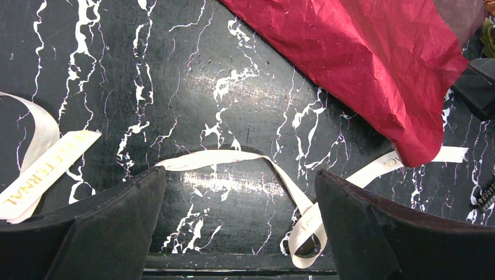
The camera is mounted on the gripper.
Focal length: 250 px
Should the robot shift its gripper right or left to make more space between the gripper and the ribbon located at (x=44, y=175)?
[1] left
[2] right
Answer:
2
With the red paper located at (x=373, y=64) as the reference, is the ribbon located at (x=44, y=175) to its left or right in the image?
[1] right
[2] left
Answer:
2
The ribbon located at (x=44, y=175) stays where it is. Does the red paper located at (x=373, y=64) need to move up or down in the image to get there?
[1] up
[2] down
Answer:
2
